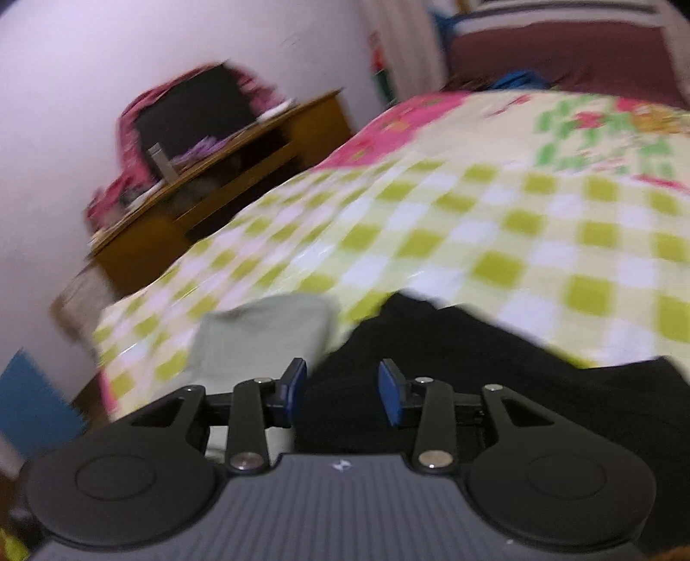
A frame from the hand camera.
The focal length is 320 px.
Work out how far pixel (x=349, y=217) is from the camera's viewpoint. In millimeters, please.
487 mm
Pixel (x=291, y=152) further away than pixel (x=335, y=64)? Return a boolean.
False
Is pixel (x=435, y=108) further away from the camera than pixel (x=459, y=190)? Return a boolean.
True
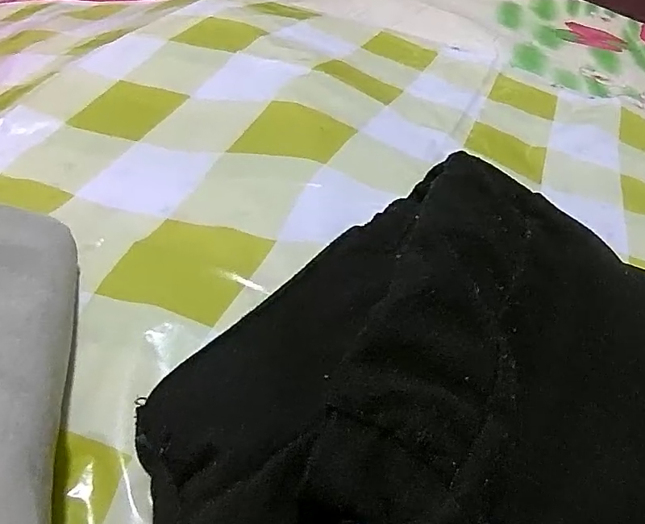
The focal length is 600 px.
Work out how far pixel (x=117, y=285) is from the camera's viewpoint. In millimeters, please.
223 mm
Pixel (x=62, y=213) further away than pixel (x=77, y=421)? Return a boolean.
True
Is pixel (x=539, y=399) further away from the camera than pixel (x=547, y=86)? Return a boolean.
False
